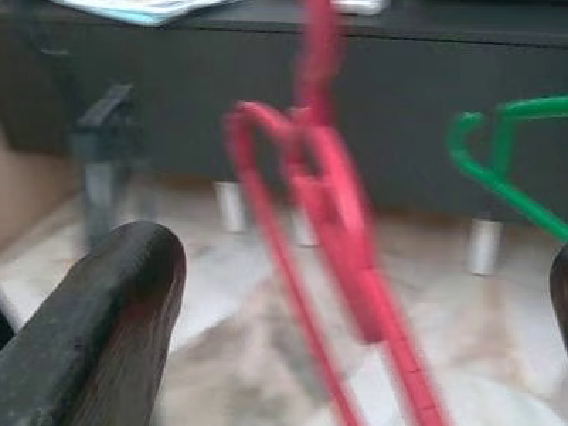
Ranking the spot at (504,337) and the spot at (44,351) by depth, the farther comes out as the spot at (504,337).
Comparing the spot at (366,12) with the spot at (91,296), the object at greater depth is the spot at (366,12).
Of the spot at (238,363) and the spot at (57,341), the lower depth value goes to the spot at (57,341).
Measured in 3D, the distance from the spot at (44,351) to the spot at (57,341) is 2 millimeters.
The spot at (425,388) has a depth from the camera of 91 millimeters.
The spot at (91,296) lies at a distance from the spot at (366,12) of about 889 millimeters.
